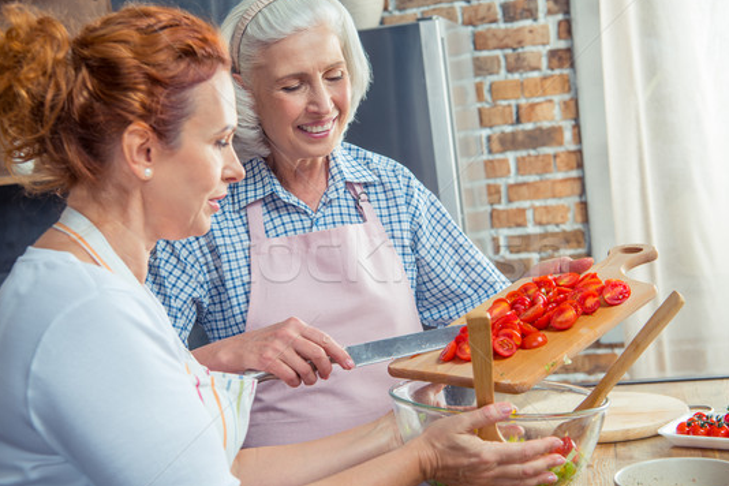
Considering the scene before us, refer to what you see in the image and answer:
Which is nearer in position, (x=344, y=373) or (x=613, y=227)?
(x=344, y=373)

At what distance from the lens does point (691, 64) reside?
6.78 ft

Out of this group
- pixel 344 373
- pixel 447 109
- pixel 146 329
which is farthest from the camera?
pixel 447 109

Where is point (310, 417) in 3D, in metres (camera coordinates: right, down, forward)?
(-0.08, 0.24, 1.12)

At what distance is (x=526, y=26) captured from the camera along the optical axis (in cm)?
212

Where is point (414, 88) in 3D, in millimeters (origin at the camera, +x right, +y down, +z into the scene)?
(113, -350, 1817)

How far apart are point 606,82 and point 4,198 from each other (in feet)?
5.33

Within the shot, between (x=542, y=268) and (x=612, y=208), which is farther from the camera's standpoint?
(x=612, y=208)

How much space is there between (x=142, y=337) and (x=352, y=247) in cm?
58

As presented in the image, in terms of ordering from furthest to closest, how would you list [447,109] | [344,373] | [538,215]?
[538,215], [447,109], [344,373]

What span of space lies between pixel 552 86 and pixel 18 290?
1.75 metres

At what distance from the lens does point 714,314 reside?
7.11 ft

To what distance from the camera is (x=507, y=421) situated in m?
0.69

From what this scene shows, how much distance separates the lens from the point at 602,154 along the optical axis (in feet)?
7.05

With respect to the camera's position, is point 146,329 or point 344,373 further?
point 344,373

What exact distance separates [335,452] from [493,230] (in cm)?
136

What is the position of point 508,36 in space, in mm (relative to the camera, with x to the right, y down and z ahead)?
(381, -547, 2128)

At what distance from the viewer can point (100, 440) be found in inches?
23.3

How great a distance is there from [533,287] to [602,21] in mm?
1266

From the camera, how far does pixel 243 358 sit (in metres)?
0.96

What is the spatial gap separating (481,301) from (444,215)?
146 millimetres

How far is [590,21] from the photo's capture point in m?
2.08

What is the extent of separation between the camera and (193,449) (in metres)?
0.62
